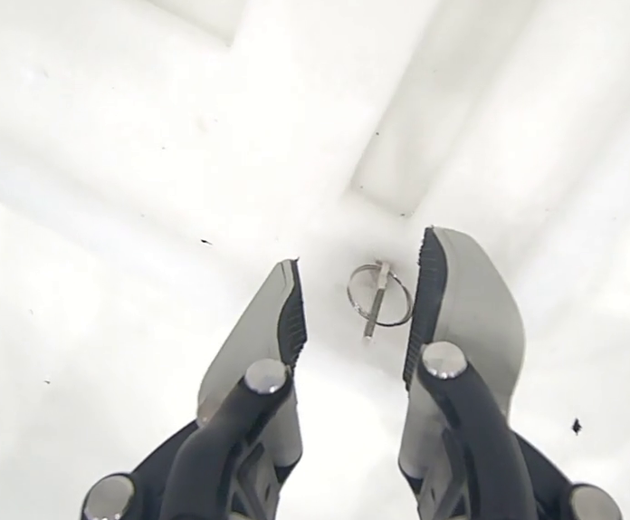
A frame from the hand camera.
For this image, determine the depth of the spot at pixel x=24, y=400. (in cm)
It's roughly 28.3 centimeters from the lens.
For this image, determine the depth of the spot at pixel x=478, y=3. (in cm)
It's roughly 10.5 centimeters from the lens.
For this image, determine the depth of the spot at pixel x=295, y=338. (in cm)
It's roughly 10.8 centimeters from the lens.
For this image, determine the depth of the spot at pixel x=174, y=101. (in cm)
It's roughly 13.9 centimeters from the lens.
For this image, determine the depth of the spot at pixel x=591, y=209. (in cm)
It's roughly 11.2 centimeters from the lens.
